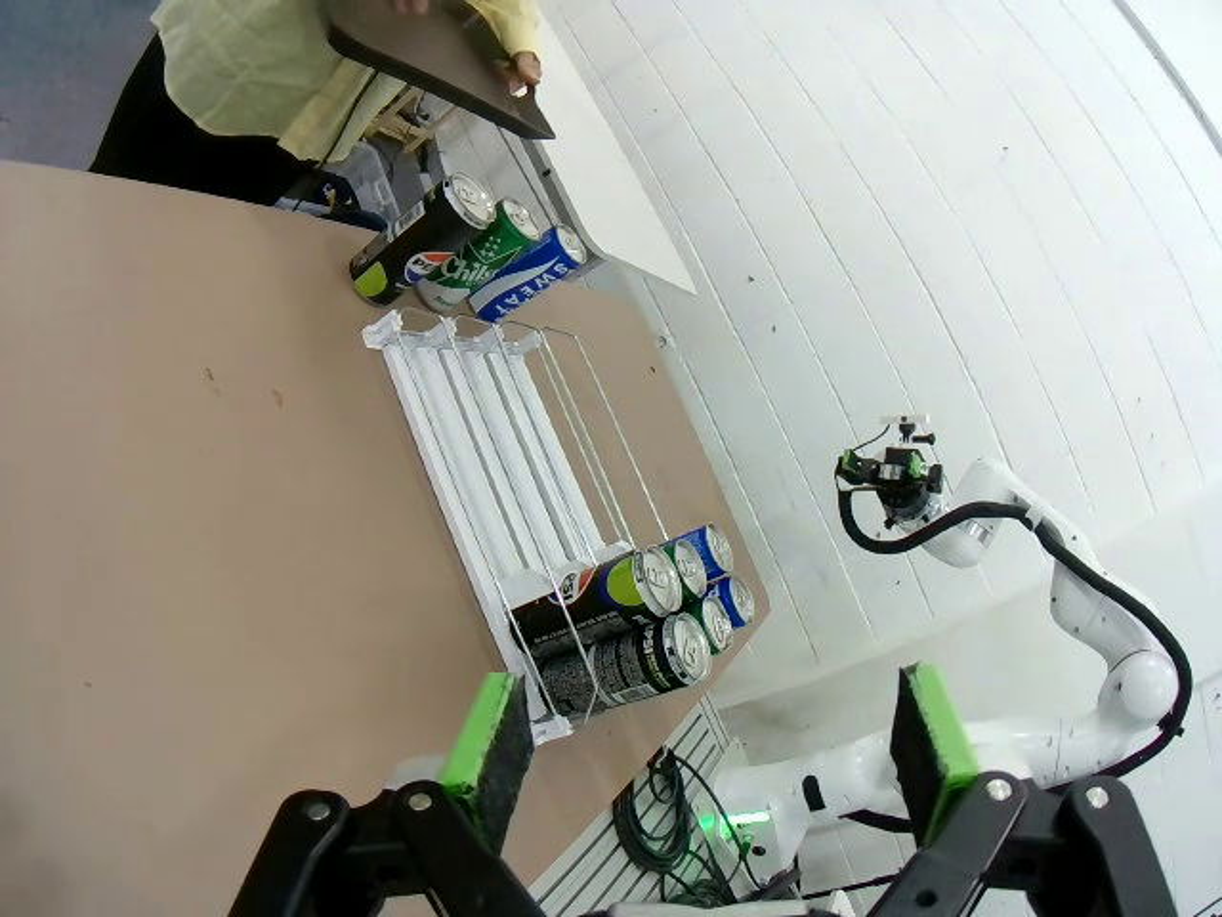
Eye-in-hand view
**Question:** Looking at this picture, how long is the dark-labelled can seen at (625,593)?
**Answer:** ~13.4 cm.

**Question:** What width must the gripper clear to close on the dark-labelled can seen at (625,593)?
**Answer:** ~5.2 cm.

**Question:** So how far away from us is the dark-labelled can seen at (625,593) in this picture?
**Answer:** ~49.3 cm.

